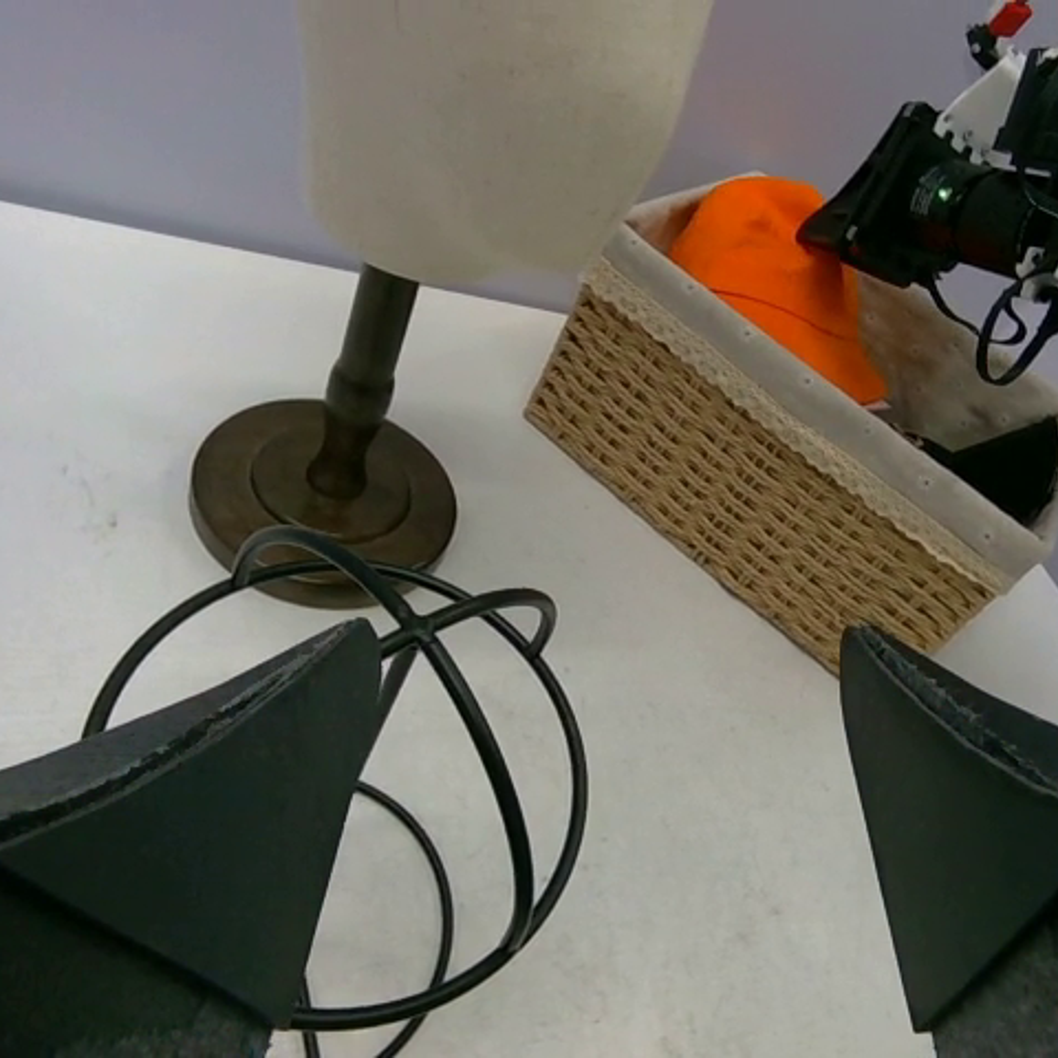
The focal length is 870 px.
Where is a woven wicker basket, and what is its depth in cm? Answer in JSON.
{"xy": [814, 512], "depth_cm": 57.9}
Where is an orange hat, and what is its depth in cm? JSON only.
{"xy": [794, 292], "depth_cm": 60.8}
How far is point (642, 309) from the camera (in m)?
0.571
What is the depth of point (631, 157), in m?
0.315
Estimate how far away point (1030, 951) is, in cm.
7.7
